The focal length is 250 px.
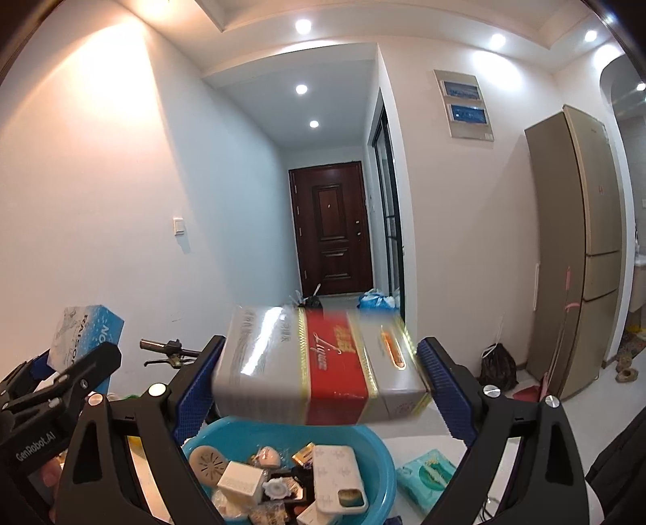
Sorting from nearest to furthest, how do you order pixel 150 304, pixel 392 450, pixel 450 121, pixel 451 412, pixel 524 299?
pixel 451 412
pixel 392 450
pixel 150 304
pixel 450 121
pixel 524 299

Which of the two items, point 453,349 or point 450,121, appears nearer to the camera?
point 450,121

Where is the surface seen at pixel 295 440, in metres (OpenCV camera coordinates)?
(-0.050, 0.329, 0.396)

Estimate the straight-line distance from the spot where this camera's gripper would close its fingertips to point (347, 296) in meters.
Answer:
3.861

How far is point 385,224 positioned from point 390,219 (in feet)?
0.994

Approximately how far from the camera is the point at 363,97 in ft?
6.536

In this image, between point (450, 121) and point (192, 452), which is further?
point (450, 121)

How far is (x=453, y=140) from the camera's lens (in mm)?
1146

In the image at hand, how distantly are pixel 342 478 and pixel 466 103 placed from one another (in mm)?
1776

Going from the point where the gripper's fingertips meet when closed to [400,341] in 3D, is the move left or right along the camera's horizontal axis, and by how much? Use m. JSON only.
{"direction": "right", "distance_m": 0.033}

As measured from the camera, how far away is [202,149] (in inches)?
53.86

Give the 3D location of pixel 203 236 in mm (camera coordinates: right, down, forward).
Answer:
(-728, -208, 1402)

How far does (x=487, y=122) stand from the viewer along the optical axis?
3.536 feet

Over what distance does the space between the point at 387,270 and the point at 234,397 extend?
3.045 m

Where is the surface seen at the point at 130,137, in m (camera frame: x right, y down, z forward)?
(-0.848, -0.590, 0.738)

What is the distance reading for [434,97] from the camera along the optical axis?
110.4 centimetres

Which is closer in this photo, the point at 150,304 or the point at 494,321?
the point at 150,304

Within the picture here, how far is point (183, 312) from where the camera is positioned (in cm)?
115.0

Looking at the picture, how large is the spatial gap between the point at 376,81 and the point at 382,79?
0.244m

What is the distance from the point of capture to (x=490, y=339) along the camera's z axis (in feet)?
4.336

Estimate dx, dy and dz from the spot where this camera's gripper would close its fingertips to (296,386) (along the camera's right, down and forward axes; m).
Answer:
(-0.010, 0.005, -0.047)

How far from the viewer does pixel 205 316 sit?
4.419 ft

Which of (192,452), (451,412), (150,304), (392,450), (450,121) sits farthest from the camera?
(450,121)

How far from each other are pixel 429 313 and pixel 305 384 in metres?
1.425

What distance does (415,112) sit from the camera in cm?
114.5

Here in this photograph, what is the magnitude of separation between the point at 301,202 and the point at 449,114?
9.827 feet

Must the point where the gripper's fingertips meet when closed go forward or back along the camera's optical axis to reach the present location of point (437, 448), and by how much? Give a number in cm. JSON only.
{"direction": "forward", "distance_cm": 21.3}
